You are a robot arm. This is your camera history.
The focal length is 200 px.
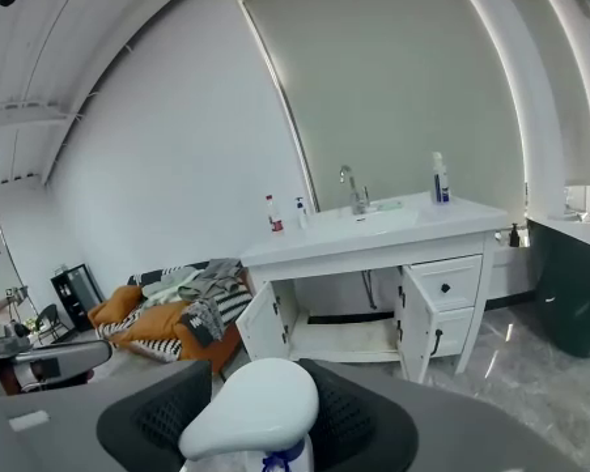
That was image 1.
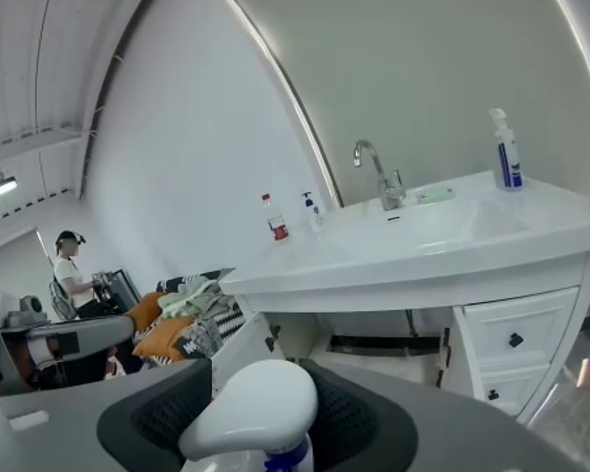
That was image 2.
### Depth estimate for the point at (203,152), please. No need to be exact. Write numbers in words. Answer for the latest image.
one thousand fifty-two millimetres

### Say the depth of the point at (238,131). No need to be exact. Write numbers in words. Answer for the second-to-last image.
one thousand one hundred twenty-seven millimetres

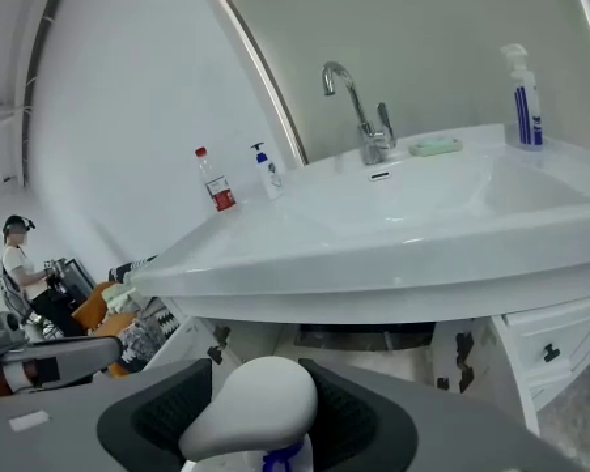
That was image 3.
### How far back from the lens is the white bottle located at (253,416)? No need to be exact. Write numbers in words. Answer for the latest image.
sixty-three millimetres

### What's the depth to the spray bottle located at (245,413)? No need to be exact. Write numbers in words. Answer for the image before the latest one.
sixty millimetres

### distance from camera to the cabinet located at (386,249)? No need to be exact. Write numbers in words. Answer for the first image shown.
six hundred seventy-three millimetres

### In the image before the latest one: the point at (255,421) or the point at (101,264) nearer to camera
the point at (255,421)

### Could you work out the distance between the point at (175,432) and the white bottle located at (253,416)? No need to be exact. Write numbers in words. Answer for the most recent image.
thirty-nine millimetres

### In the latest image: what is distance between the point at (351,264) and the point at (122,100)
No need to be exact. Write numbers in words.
one thousand one hundred seventy-two millimetres

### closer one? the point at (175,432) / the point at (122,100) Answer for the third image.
the point at (175,432)

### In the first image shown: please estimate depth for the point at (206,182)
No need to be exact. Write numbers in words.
one thousand two hundred sixty-eight millimetres

